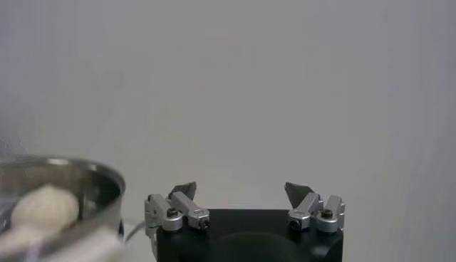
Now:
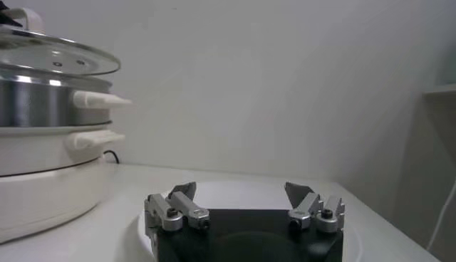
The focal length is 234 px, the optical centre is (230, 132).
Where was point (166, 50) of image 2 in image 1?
[227, 116]
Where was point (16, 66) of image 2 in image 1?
out of view
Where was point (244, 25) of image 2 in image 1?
[348, 88]
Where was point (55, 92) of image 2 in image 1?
out of view
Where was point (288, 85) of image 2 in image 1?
[419, 194]
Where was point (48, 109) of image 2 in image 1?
out of view
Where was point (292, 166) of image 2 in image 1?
out of view
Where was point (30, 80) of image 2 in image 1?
out of view
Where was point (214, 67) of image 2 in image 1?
[291, 148]
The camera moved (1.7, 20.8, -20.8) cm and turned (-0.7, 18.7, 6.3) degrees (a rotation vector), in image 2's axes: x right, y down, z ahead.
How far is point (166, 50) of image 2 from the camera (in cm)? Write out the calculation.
Same point in image 1: (227, 116)
Lens distortion: small
With the camera's turn undone = (227, 116) rotated by (0.7, -18.7, -6.3) degrees = (145, 117)
Disparity in y = 117 − 50 = 67 px
Pixels from centre = 117 − 132 = -15 px
Depth = (focal length × move down − pixels from centre × move ahead) ÷ disparity = (234 × 20.8 − (-15) × (-20.8)) ÷ 67 = (4867.2 − 312) ÷ 67 = 4555.2 ÷ 67 = 68.0 cm
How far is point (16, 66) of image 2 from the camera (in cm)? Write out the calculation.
Same point in image 1: out of view, so can't triangulate
Depth by eye ≈ 27.2 cm
